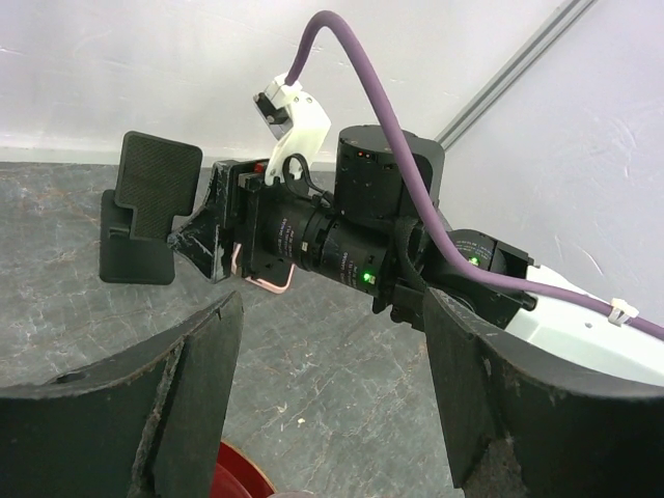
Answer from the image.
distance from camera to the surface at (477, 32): 25 inches
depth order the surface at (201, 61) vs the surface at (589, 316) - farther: The surface at (201, 61)
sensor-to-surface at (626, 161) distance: 25 inches
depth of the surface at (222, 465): 14 inches
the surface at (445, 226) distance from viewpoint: 33 inches
